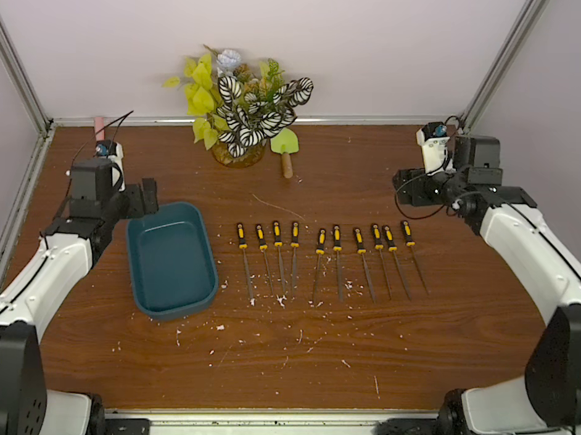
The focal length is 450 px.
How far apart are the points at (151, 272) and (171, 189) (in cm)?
22.5
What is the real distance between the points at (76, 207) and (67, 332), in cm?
35.5
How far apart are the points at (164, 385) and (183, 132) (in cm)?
50.5
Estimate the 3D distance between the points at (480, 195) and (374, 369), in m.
0.409
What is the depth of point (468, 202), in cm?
63.4
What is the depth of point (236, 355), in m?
0.847
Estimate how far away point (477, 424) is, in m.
0.624
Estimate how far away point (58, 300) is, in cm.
54.3
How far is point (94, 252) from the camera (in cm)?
64.2
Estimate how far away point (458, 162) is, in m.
0.699
